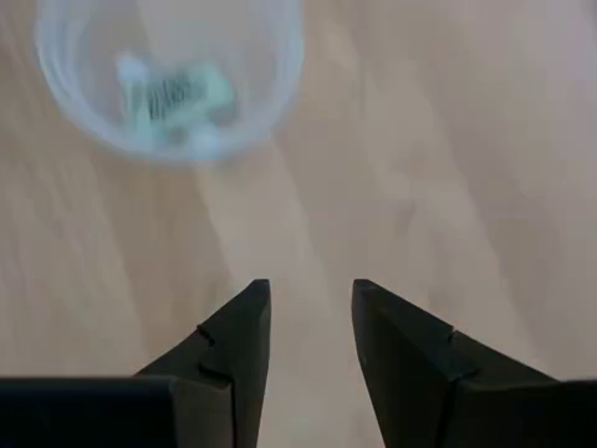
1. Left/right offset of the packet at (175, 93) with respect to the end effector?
left 6.0 centimeters
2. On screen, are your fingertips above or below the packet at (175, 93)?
below
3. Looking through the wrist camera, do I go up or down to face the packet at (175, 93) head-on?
up
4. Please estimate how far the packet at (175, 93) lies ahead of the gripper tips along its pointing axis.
approx. 12.4 centimeters
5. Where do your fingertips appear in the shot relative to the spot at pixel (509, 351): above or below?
above
